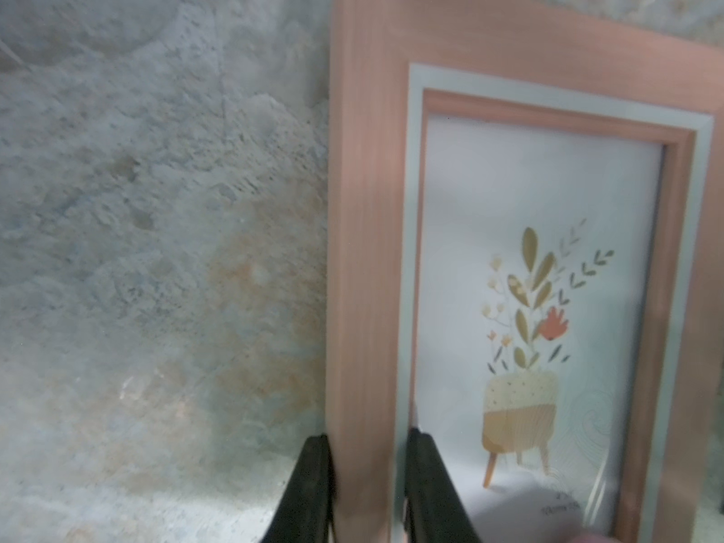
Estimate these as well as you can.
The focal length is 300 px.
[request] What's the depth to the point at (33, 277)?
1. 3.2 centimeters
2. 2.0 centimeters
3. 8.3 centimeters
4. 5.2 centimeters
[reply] 3
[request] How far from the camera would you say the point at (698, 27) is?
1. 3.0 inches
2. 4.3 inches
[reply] 2
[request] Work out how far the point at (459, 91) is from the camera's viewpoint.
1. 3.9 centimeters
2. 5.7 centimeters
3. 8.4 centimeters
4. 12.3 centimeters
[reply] 3
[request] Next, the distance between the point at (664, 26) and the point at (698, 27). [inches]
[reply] 0.6 inches
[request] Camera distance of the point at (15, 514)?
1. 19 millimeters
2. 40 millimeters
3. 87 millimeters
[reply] 3
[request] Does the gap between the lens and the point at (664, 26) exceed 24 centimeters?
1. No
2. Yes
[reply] 1
